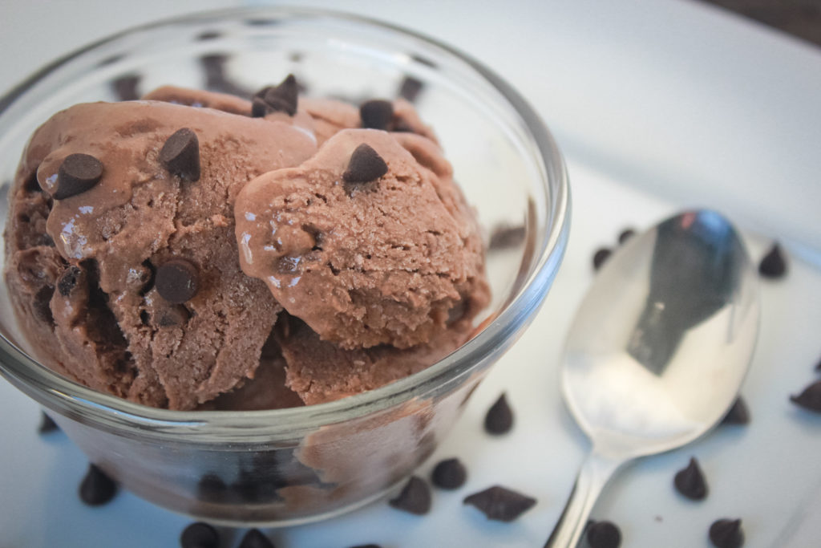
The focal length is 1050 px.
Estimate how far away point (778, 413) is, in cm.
23.2
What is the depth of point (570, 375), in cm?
23.6
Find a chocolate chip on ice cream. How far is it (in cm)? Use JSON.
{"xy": [181, 155], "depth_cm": 18.1}
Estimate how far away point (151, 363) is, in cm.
18.8
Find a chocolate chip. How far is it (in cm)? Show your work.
Position in the image: (500, 503)
Edges: (464, 501), (532, 506)
Apparent size = sqrt((532 - 464)**2 + (506 - 501)**2) = 68 px
Real size ~ 1.4 cm
Distance = focal length * real size / apparent size = 1050 * 1.4 / 68 = 21.6 cm
